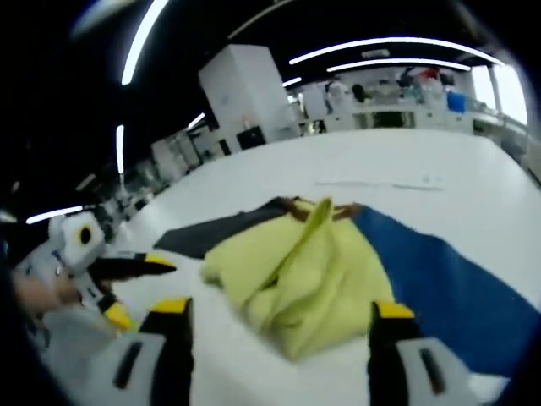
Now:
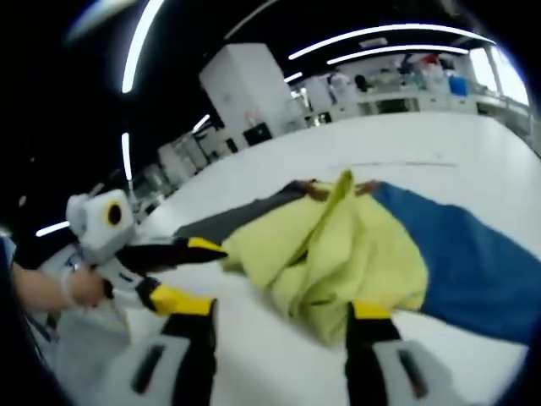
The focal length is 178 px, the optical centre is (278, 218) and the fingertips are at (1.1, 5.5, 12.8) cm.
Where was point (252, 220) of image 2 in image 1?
[235, 233]
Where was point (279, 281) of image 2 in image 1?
[253, 302]
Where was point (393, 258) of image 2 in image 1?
[364, 287]
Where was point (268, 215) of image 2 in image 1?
[250, 230]
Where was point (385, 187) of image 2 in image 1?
[365, 211]
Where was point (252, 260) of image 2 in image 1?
[231, 275]
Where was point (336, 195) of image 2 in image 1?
[314, 224]
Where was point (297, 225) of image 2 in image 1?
[276, 246]
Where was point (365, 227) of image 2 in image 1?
[341, 254]
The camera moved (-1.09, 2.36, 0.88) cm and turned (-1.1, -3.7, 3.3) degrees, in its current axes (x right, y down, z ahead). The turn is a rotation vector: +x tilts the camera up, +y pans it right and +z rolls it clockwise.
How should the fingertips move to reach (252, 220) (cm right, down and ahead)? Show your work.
Same point in image 1: (235, 233)
Lens distortion: too large to triangulate
Depth ≈ 34.0 cm
Right of the camera = (x − centre x) × depth ÷ focal length = (252 − 278) × 34.0 ÷ 178 = -5.0 cm
Down from the camera = (y − centre y) × depth ÷ focal length = (220 − 218) × 34.0 ÷ 178 = 0.4 cm
From the fingertips = (right, down, depth) − fingertips = (-5.0, 0.4, 34.0) − (1.1, 5.5, 12.8) = (-6.1, -5.1, 21.2) cm
Between the fingers? no
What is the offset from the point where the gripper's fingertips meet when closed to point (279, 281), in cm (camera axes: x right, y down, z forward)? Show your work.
Same point in image 1: (253, 302)
Lens distortion: too large to triangulate
Depth ≈ 15.0 cm
Right of the camera ≈ 0.1 cm
Down from the camera ≈ 5.6 cm
From the fingertips = (right, down, depth) − fingertips = (0.1, 5.6, 15.0) − (1.1, 5.5, 12.8) = (-1.0, 0.1, 2.2) cm
Between the fingers? no
